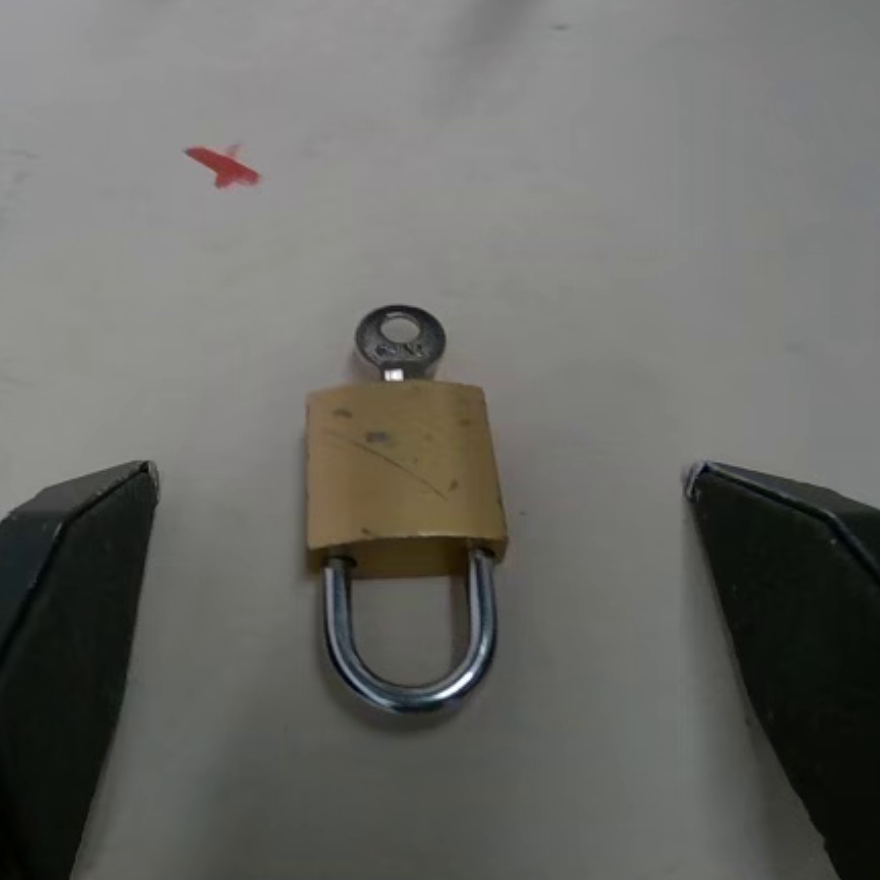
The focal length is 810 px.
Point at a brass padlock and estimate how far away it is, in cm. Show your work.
Pixel: (404, 493)
Opposite edges: (308, 509), (502, 509)
Size in the image = 502 - 308 = 194 px
Actual size ≈ 2.2 cm
Distance from the camera = focal length · actual size / size in the image = 810 · 2.2 / 194 = 9.2 cm
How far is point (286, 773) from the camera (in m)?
0.085
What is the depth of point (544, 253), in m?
0.129
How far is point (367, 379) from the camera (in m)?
0.115
